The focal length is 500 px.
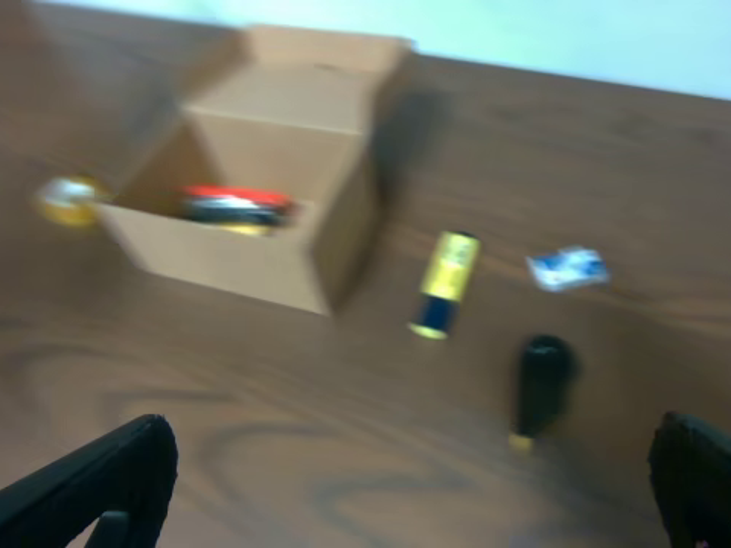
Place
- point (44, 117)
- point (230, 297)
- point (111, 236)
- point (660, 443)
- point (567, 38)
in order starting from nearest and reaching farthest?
1. point (660, 443)
2. point (230, 297)
3. point (111, 236)
4. point (567, 38)
5. point (44, 117)

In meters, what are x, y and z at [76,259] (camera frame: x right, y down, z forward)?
(-0.294, -0.015, 0.529)

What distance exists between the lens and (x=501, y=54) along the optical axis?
653mm

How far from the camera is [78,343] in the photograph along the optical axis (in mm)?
466

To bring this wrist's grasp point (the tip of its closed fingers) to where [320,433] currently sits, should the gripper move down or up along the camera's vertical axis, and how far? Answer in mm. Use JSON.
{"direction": "down", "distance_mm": 89}

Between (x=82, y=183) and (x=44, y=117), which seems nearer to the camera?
(x=82, y=183)

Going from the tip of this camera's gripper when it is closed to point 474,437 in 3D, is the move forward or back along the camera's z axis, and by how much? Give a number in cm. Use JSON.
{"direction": "forward", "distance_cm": 27.4}

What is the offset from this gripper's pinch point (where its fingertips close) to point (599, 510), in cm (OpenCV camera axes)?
(15.3, 12.9, 23.2)

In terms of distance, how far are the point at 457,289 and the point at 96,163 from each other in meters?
0.468

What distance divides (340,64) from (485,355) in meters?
0.353

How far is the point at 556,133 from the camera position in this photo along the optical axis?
0.559 m

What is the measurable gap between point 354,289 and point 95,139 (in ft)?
1.382

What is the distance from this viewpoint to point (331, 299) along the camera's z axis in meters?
0.442

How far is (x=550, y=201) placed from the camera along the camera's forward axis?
0.498m

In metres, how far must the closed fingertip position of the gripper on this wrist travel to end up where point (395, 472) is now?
0.290

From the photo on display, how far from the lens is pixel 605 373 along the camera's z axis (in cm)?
38.3

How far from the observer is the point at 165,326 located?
0.464 m

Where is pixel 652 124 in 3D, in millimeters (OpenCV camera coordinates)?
(338, -177, 551)

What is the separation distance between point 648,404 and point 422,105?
1.408 feet

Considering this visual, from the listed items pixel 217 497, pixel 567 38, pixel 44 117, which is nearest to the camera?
pixel 217 497

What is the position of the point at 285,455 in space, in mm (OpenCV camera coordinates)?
(-59, 138, 380)

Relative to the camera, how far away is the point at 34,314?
1.614ft

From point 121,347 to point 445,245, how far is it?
31.0 centimetres

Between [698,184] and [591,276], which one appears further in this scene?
[698,184]

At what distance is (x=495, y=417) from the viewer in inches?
14.75

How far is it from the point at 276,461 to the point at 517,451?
0.180m

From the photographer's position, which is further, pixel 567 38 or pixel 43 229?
pixel 567 38
